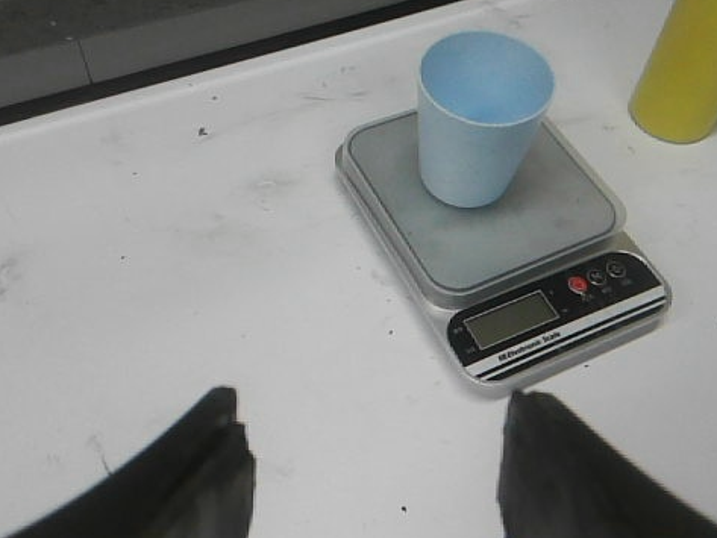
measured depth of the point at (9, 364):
42.3 cm
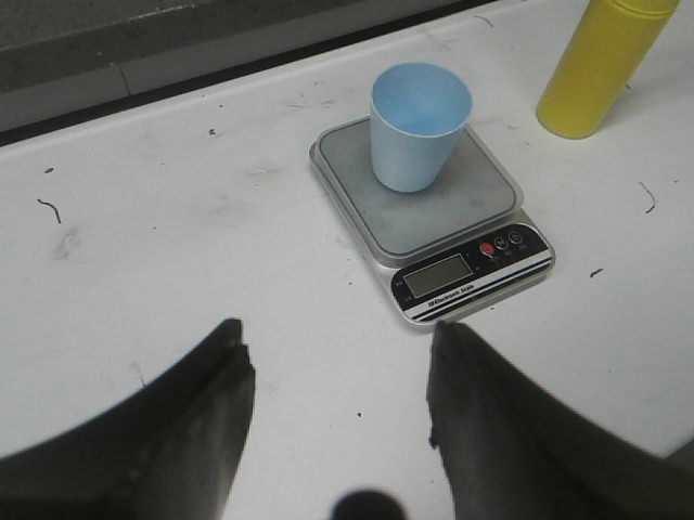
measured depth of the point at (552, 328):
42.6 cm
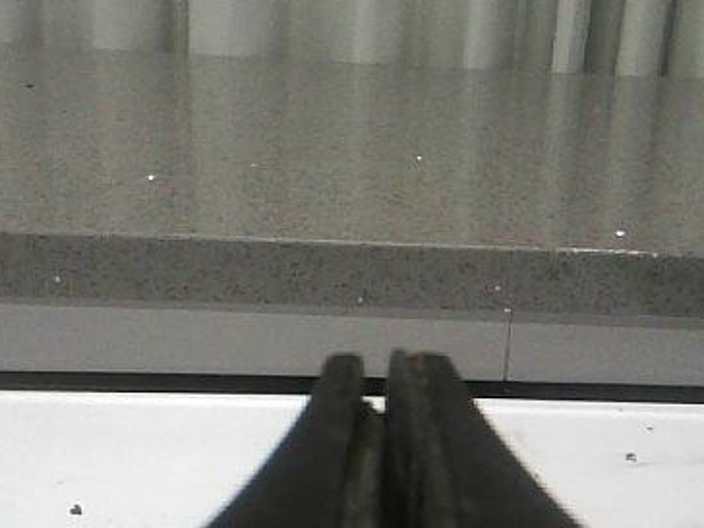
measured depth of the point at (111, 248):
52.7 cm
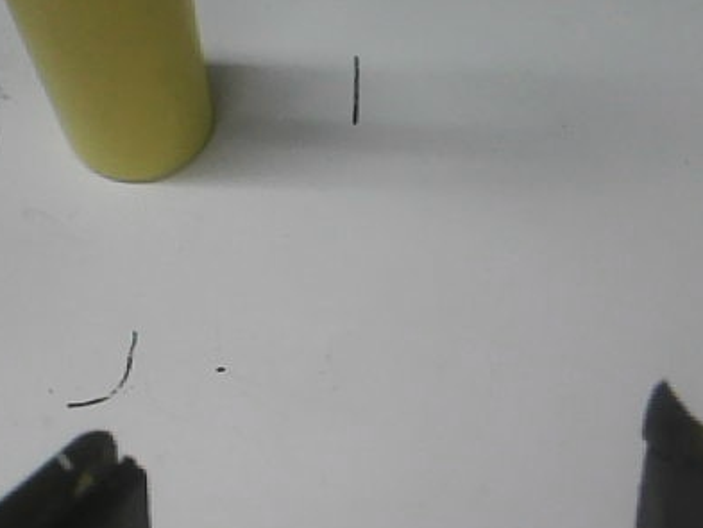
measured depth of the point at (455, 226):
37.5 cm
